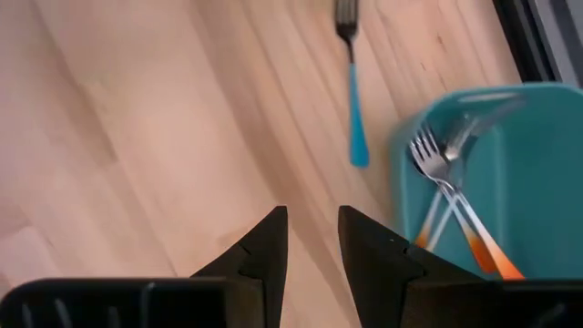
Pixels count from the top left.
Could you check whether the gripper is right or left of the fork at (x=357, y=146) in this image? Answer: left
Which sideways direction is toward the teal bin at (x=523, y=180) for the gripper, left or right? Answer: right
